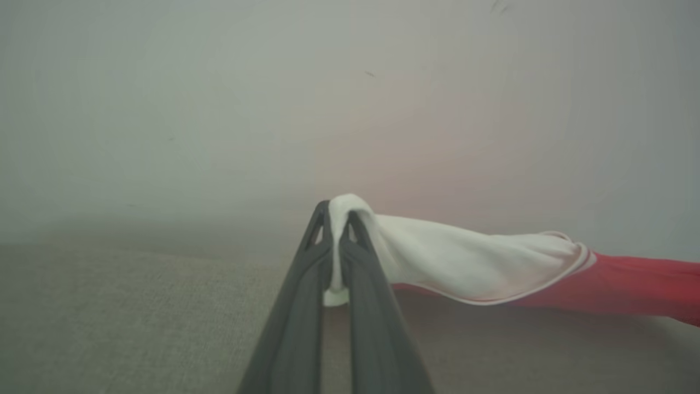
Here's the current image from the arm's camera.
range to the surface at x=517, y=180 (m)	0.36
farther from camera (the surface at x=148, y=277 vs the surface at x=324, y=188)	surface at x=324, y=188
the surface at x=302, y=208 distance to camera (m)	0.39
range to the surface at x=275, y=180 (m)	0.36
